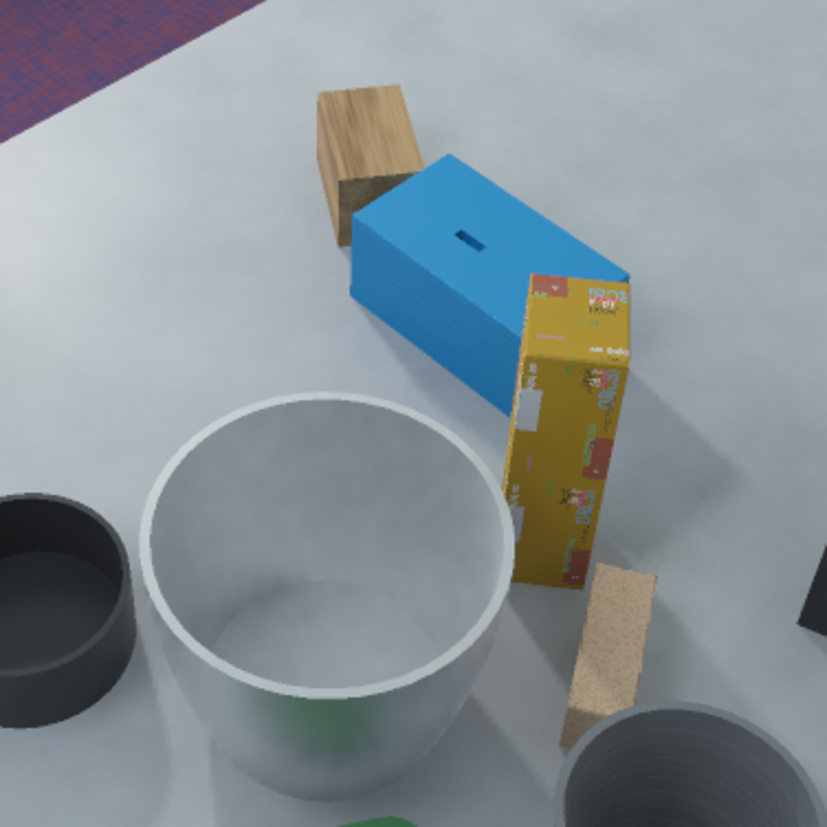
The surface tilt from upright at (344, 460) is 7°.
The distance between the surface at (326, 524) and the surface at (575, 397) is 11 cm.
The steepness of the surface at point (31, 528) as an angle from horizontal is 90°.
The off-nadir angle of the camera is 40°.
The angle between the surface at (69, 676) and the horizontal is 90°.
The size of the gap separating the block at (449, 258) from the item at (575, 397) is 4 cm.
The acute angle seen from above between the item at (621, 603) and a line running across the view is 76°.
